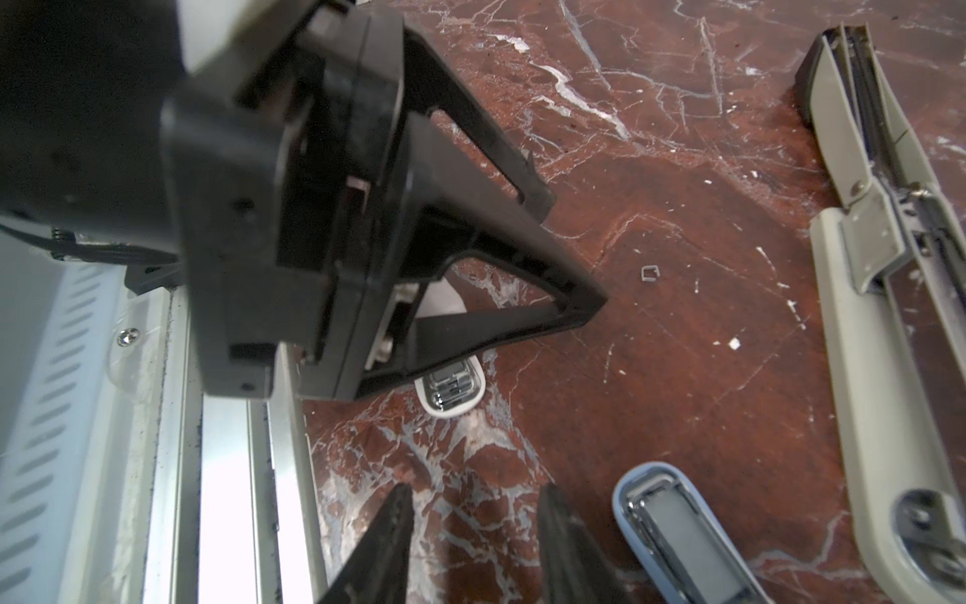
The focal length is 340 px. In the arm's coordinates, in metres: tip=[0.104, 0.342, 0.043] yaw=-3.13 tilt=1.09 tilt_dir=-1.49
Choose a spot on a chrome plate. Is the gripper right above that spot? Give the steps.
Chrome plate: pixel (449, 389)
Where the gripper would land: (479, 513)
Gap right in the image ≈ -0.012 m
Gap up in the image ≈ 0.044 m
Image right, in the arm's axes = (cos(yaw), sin(yaw)) = (cos(-3.13), sin(-3.13)) = (-1.000, -0.012)
Image up, in the arm's axes = (-sin(yaw), cos(yaw)) = (0.012, -1.000)
Move = gap right × image right + gap up × image up = -0.012 × (-1.000, -0.012) + 0.044 × (0.012, -1.000) = (0.013, -0.044) m
Goal = tip + move = (0.104, 0.342) + (0.013, -0.044) = (0.117, 0.298) m
Distance to move = √(0.013² + (-0.044)²) = 0.046 m
Lined up (within 0.02 m)? 0.046 ≥ 0.02, so no
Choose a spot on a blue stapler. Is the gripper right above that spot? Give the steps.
Blue stapler: pixel (673, 528)
Where the gripper would land: (479, 513)
Gap right in the image ≈ 0.060 m
Gap up in the image ≈ -0.006 m
Image right, in the arm's axes = (cos(yaw), sin(yaw)) = (cos(-3.13), sin(-3.13)) = (-1.000, -0.012)
Image up, in the arm's axes = (-sin(yaw), cos(yaw)) = (0.012, -1.000)
Move = gap right × image right + gap up × image up = 0.060 × (-1.000, -0.012) + (-0.006) × (0.012, -1.000) = (-0.060, 0.005) m
Goal = tip + move = (0.104, 0.342) + (-0.060, 0.005) = (0.044, 0.347) m
Distance to move = √((-0.060)² + 0.005²) = 0.060 m
Lined up (within 0.02 m)? 0.060 ≥ 0.02, so no
